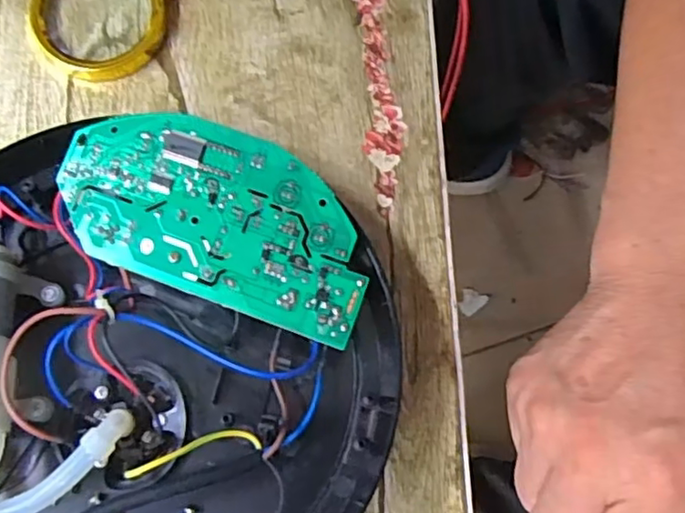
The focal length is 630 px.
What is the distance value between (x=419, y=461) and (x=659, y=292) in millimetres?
128

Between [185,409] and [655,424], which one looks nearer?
[655,424]

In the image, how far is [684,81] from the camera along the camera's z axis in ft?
0.88

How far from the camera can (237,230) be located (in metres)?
0.27

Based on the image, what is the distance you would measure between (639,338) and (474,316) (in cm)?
53.8

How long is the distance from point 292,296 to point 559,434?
0.394 feet

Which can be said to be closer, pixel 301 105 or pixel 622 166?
pixel 622 166

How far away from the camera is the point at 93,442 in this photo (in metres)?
0.24

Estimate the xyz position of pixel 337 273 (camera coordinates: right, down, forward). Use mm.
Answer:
(-2, 7, 266)

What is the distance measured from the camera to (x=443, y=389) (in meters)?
0.31

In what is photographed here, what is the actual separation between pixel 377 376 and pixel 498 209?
59.6cm

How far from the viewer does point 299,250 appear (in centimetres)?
26.8

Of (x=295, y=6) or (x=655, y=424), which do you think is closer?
(x=655, y=424)

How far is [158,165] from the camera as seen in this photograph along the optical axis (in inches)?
10.80

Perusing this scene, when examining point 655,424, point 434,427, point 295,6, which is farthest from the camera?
point 295,6

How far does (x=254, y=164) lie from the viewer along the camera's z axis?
10.76 inches

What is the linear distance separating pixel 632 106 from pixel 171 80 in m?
0.22

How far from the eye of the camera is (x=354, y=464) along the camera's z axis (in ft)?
0.85

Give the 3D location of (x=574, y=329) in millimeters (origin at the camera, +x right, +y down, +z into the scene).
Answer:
(101, 32, 281)

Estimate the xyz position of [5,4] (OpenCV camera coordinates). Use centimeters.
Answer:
(-18.0, -13.5, 32.6)

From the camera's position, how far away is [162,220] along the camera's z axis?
271mm

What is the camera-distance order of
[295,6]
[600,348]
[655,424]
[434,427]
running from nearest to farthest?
[655,424] < [600,348] < [434,427] < [295,6]

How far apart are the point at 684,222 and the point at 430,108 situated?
0.13 m
